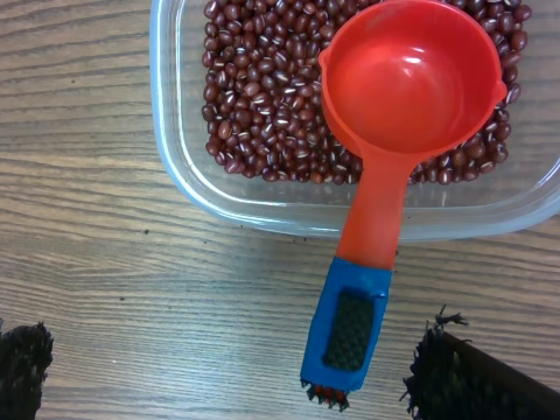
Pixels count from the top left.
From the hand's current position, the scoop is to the right.
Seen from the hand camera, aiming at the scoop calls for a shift up.
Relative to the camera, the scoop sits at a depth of 6.2 inches.
